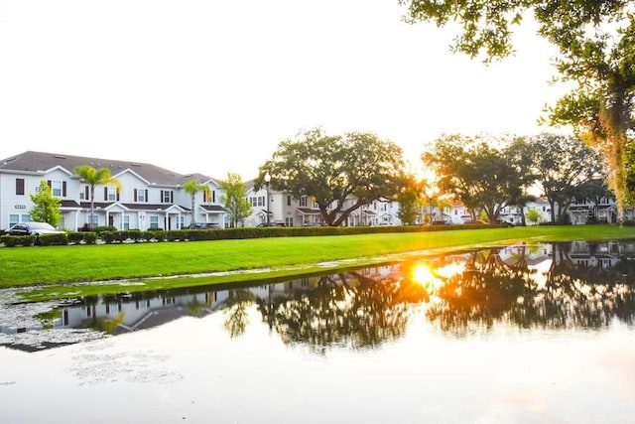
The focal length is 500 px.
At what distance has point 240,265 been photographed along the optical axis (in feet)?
71.3

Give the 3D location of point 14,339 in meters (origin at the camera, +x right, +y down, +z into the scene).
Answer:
(-5.24, 2.20, 8.70)

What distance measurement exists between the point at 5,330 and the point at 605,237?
158 ft

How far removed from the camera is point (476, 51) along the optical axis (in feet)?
26.1

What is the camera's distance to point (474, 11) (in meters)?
7.70

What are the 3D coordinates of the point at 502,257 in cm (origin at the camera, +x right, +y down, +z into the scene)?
(956, 236, 2600)

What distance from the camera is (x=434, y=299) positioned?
40.0ft

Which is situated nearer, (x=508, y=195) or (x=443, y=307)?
(x=443, y=307)

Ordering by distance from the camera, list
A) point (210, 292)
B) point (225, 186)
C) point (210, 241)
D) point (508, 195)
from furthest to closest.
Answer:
point (508, 195), point (225, 186), point (210, 241), point (210, 292)

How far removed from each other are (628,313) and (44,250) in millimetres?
21947

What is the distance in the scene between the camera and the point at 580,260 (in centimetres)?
2289

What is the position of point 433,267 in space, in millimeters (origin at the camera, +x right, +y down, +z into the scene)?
(4844, 2328, 21078)

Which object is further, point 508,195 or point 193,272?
point 508,195

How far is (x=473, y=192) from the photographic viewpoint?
243 ft

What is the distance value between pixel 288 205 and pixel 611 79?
216 feet

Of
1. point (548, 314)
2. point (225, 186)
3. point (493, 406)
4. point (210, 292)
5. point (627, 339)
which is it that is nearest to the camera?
point (493, 406)

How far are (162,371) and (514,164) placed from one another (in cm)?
7241

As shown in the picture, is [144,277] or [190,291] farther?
[144,277]

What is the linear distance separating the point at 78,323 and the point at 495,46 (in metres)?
9.17

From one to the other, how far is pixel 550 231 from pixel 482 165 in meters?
14.3

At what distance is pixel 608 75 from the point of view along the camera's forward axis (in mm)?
7648

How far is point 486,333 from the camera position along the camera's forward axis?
8359 mm

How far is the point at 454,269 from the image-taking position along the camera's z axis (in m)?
20.0
